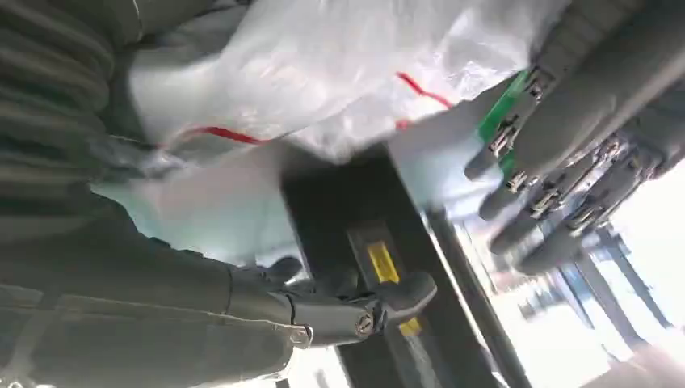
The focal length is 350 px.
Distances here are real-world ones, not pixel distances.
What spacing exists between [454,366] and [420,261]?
0.323 feet

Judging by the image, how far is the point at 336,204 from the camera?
37.9 cm

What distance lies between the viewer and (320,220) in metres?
0.369

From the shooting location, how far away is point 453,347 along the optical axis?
31.8 centimetres

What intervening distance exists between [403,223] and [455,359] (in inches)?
5.38

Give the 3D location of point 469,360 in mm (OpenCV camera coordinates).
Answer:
(114, 149, 314)

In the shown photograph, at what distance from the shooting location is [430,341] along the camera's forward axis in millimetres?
320

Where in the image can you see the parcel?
(339, 65)

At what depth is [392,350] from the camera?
0.315 m

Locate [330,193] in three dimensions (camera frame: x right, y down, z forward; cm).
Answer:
(-1.3, -0.3, 38.5)

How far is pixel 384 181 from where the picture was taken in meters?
0.394

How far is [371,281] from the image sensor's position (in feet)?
1.116

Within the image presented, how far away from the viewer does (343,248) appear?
355mm
